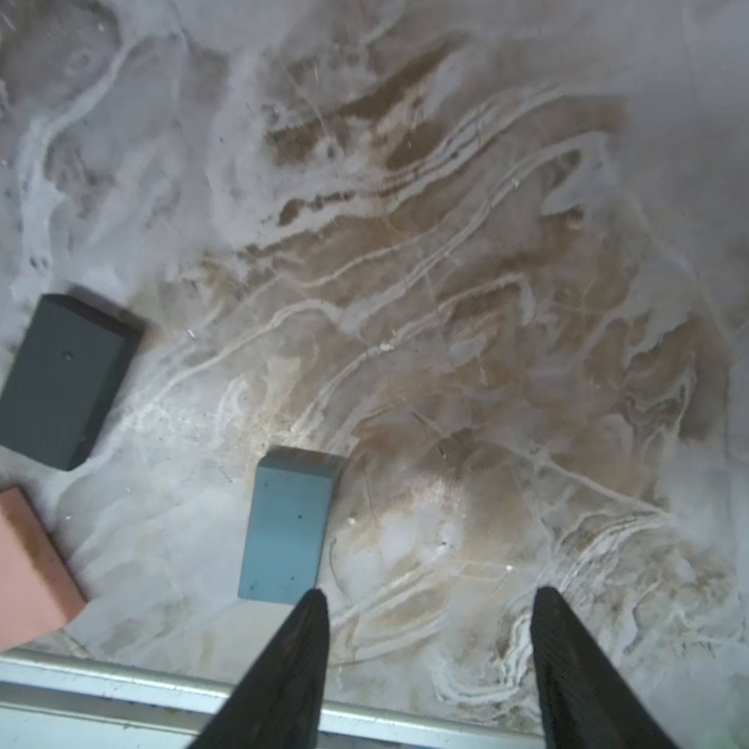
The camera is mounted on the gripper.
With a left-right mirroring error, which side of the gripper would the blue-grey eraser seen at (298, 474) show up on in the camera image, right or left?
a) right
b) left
a
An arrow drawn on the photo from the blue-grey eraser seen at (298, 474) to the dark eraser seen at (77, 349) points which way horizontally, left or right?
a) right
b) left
b
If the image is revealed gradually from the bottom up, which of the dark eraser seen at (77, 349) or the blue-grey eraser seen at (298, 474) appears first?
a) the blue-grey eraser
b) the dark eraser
a
